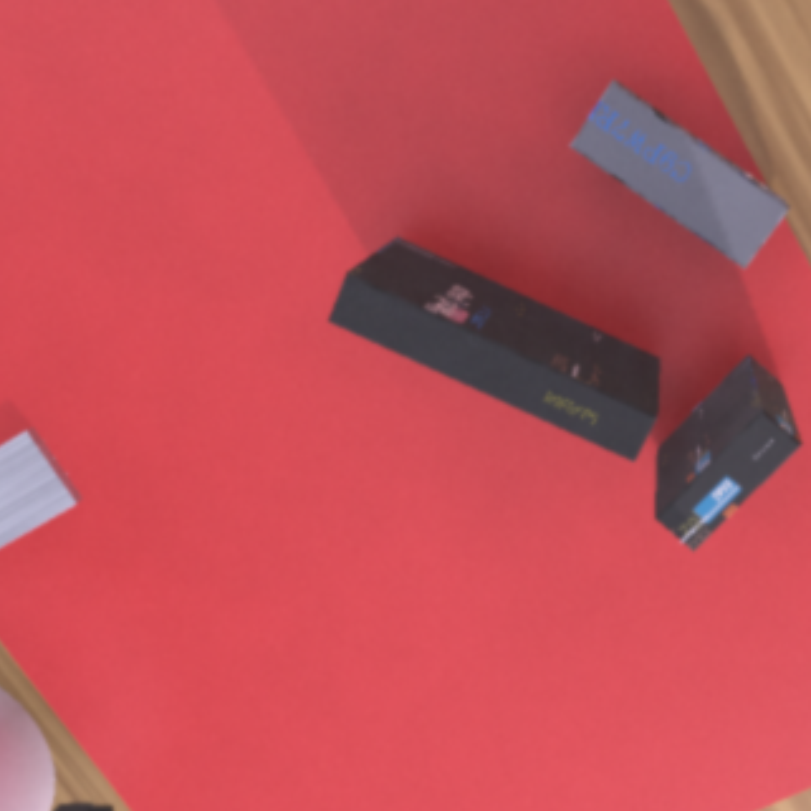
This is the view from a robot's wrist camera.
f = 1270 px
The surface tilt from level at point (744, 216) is 0°.
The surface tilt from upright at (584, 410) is 90°.
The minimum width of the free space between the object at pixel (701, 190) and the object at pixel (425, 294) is 3.6 centimeters.
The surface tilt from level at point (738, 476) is 0°.
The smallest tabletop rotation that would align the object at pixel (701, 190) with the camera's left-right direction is 32°.
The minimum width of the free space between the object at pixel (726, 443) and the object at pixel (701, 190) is 2.7 centimeters.
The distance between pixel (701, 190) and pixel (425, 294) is 7.8 centimeters.
